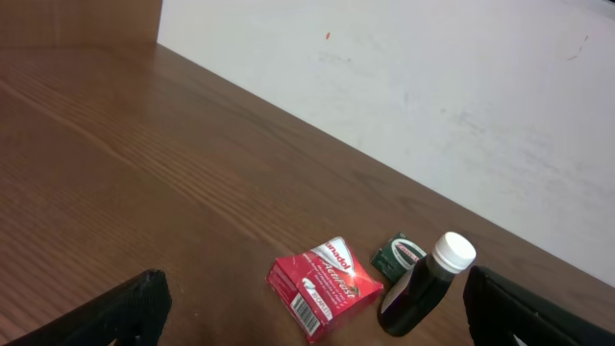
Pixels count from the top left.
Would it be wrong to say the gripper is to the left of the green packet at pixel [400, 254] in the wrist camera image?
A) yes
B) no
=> B)
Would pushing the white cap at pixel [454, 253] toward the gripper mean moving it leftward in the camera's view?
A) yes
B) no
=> A)
